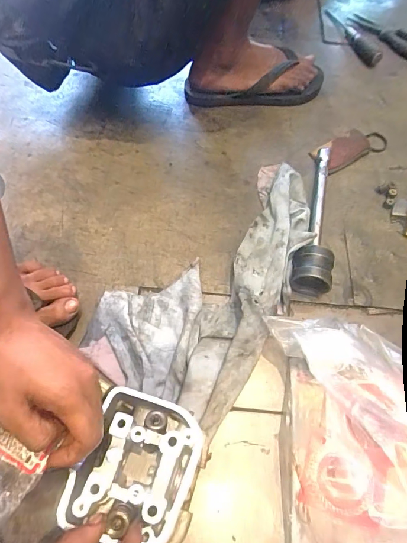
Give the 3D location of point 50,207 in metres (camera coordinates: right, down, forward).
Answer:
(-0.232, -0.097, 0.528)

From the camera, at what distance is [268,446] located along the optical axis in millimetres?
389

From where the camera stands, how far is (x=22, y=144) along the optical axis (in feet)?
1.919

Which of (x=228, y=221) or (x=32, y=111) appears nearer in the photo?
(x=228, y=221)

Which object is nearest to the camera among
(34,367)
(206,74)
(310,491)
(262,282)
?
(34,367)

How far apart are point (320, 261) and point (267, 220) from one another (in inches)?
3.65

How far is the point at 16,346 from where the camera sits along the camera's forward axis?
0.872 ft

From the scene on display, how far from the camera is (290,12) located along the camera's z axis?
0.723 metres

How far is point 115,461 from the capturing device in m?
0.290

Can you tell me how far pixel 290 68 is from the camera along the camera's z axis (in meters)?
0.585

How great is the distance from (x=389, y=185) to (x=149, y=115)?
0.419 metres

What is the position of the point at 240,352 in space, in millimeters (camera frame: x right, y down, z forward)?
(42, 92, 396)

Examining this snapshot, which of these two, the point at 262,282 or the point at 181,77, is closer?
the point at 262,282

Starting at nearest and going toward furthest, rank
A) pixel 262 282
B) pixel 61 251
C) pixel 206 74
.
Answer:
pixel 262 282 → pixel 61 251 → pixel 206 74

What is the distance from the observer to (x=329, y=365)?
13.75 inches

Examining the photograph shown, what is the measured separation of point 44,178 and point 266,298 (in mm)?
400

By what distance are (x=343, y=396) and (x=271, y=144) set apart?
41.1cm

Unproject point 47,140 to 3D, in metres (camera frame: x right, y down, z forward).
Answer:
(-0.266, -0.223, 0.591)

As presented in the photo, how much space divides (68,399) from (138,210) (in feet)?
1.089

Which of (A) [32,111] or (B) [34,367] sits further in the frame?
(A) [32,111]

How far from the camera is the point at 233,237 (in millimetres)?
498

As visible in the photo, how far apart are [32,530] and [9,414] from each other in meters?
0.193

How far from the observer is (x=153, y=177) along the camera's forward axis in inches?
21.88
